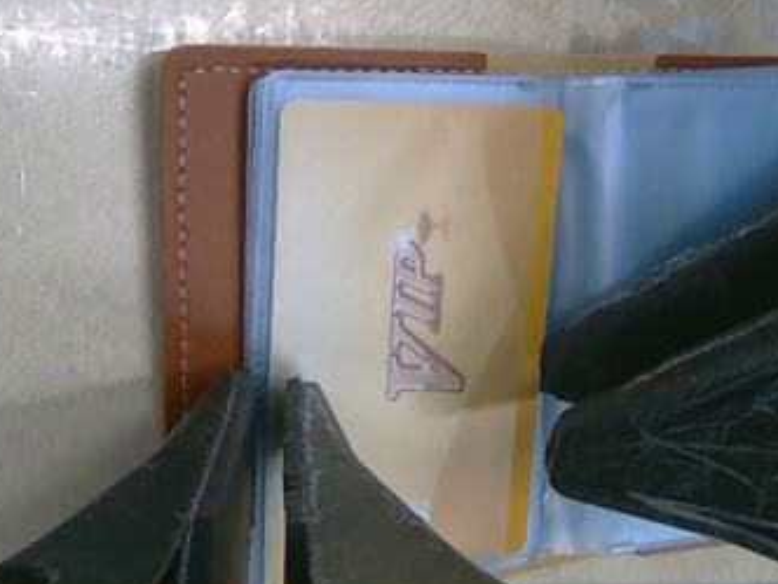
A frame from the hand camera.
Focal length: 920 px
- How far must I translate sideways so my jaws align with the gold card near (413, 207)?
- 25 millimetres right
- How far does the hand have to reach forward to get level with the gold card?
- 28 millimetres
